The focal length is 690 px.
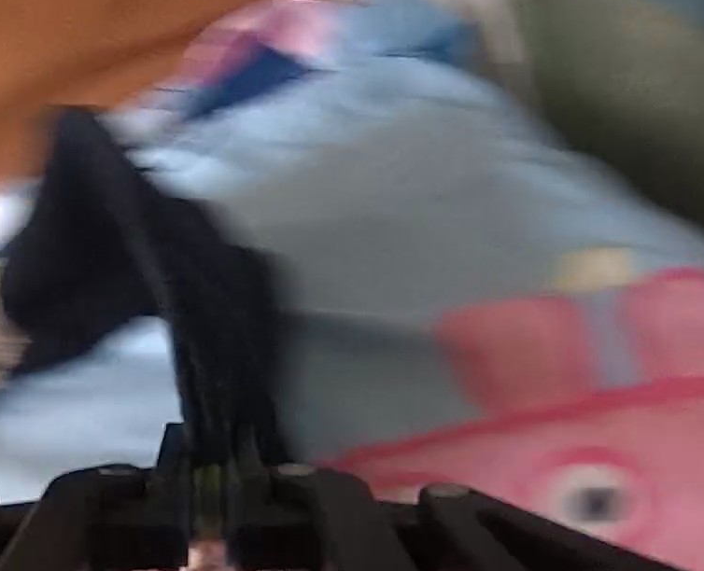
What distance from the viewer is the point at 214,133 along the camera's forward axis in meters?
0.427

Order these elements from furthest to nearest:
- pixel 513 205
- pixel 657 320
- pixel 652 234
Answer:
pixel 513 205 → pixel 652 234 → pixel 657 320

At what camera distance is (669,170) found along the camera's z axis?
428 millimetres

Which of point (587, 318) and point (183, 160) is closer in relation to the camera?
point (587, 318)

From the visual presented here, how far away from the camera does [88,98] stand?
0.488 metres

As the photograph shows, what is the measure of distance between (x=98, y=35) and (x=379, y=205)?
0.289 meters

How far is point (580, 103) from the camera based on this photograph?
0.492 meters

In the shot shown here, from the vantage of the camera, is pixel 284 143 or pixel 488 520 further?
pixel 284 143

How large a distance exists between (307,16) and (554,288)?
0.978 ft

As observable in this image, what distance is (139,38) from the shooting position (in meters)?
0.480

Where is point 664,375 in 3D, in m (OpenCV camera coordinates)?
(0.097, 0.027, 0.198)

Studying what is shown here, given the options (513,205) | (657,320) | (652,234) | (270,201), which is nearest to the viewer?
(657,320)

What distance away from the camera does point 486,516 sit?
0.085 metres

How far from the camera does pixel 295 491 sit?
0.316ft

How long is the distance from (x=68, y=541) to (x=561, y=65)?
499 millimetres

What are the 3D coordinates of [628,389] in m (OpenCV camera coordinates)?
(0.086, 0.031, 0.199)

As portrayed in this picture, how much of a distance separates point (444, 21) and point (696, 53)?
0.610 ft

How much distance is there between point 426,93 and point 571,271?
19.8cm

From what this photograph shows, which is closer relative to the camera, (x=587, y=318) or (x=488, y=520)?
(x=488, y=520)

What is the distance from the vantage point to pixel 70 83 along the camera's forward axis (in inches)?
18.79

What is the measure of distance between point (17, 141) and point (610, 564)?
0.522 metres

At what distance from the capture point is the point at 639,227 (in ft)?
0.835

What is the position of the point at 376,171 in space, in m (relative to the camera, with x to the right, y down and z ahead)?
(0.013, -0.056, 0.343)
